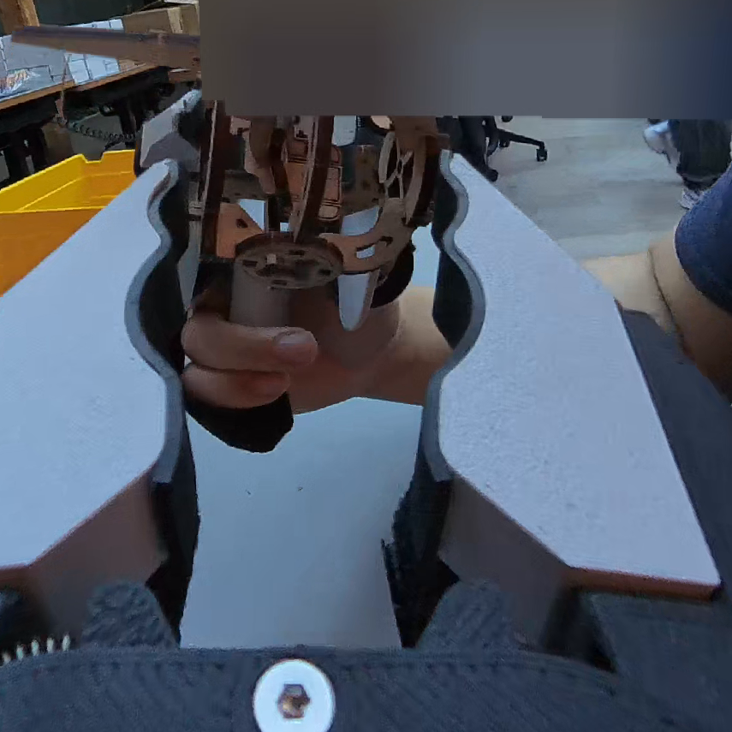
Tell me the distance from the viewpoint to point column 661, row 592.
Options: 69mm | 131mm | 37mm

69mm

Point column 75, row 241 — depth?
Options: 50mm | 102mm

102mm

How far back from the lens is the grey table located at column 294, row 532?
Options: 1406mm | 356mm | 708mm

356mm

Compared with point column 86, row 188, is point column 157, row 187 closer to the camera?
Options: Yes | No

Yes

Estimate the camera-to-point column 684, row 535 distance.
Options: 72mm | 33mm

72mm

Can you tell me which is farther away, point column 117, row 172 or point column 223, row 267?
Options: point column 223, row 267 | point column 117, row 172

point column 117, row 172

